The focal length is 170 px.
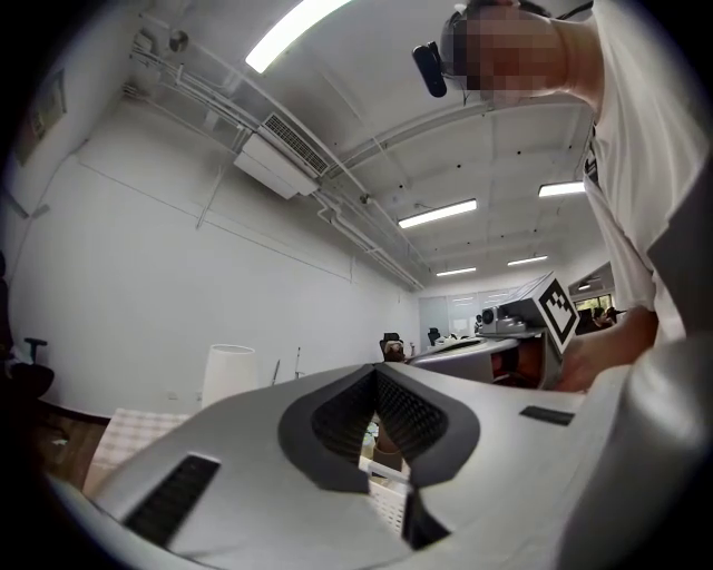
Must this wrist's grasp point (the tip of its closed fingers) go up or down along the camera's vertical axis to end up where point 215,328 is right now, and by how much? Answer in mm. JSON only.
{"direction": "down", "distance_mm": 405}

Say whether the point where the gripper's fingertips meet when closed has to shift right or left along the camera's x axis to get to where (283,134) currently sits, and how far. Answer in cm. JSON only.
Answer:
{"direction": "left", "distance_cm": 80.9}

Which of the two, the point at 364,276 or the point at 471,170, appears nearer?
the point at 471,170

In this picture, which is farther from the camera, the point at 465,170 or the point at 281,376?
the point at 465,170

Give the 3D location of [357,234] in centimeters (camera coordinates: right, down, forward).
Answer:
(-17.1, -77.2, 267.3)

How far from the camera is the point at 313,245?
8.234 ft

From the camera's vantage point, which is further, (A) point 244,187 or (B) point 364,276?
(B) point 364,276

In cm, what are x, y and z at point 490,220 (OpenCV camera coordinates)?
(285.7, -141.5, 328.8)

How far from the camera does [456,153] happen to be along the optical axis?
1.91 metres

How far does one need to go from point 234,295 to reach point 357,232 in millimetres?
1876

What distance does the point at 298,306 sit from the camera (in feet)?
7.05

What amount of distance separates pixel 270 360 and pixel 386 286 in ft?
10.83

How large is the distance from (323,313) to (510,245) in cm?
524.4

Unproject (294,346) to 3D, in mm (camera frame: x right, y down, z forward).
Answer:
(-944, 846, 2001)

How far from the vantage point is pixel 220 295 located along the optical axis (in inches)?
53.41

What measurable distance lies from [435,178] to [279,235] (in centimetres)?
255.1

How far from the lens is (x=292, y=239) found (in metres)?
2.19

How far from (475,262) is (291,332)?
5.67 meters

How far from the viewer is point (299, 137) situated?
128.4 centimetres

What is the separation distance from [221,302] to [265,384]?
1039 mm

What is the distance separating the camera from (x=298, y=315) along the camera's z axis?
2123 millimetres

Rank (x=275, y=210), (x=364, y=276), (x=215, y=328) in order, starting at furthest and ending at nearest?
(x=364, y=276) → (x=275, y=210) → (x=215, y=328)

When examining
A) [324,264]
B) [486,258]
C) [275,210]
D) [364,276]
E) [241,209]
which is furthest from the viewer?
[486,258]

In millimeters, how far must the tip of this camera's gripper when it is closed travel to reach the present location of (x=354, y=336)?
3111

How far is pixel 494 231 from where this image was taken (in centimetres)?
363.8

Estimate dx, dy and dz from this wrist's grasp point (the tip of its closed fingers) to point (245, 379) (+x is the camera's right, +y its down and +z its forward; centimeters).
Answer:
(-27.0, 15.7, 17.7)

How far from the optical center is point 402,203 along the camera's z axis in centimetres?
303.5
